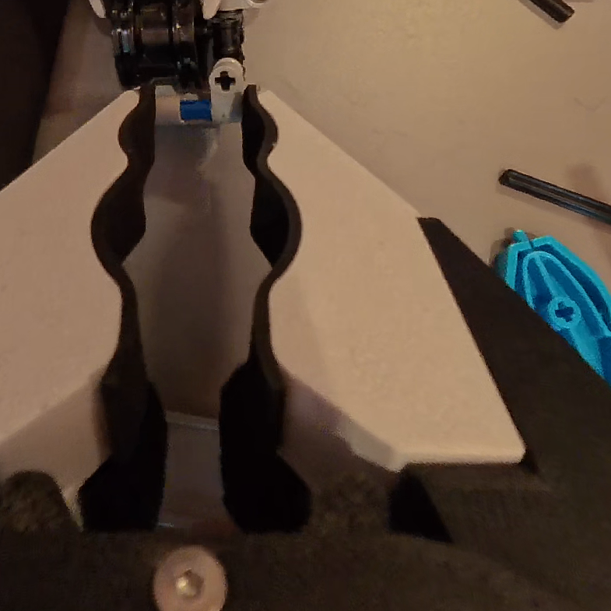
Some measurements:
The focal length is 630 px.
Point 126,329 sits 0.076 meters from the camera.
Point 597,142 and point 250,310 are 0.109 meters apart.
Out of point 65,534 and point 250,310, the one further from the camera is point 250,310.
For point 409,356 versus point 597,142, the deeper object is point 597,142.
